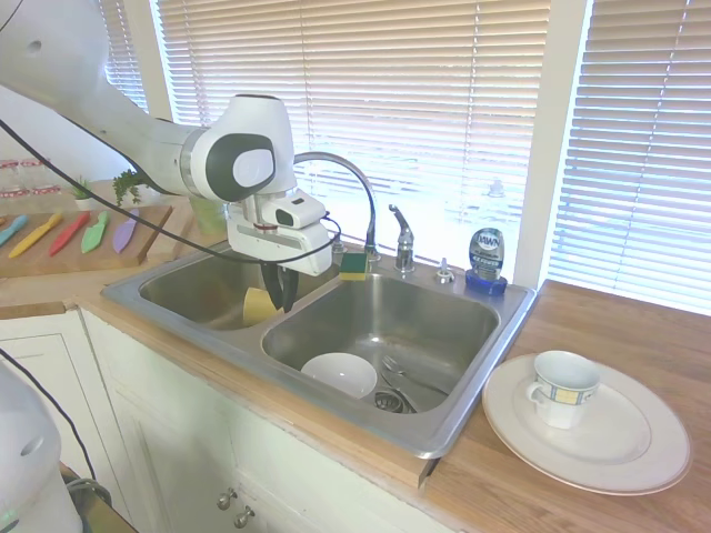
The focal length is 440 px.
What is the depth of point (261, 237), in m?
0.70
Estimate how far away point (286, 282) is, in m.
0.71
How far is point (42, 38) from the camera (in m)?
0.33
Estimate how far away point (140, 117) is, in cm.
54.2
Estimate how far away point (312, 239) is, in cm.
63.3
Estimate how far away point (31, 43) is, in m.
0.33
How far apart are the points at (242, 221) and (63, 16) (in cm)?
39.1
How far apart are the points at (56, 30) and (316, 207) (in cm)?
36.7
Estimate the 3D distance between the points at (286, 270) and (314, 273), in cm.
6.9
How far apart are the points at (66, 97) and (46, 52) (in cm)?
4.5
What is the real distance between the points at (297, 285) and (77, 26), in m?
0.46
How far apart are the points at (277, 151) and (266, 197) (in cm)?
6.7
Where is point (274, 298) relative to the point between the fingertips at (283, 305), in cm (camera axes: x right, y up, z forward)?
-1.5, 1.4, -0.4
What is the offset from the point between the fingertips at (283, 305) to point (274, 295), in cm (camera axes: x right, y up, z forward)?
-1.5, 1.8, -0.5
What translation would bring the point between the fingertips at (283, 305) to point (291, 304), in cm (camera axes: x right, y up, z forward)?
1.7, 0.4, -2.2
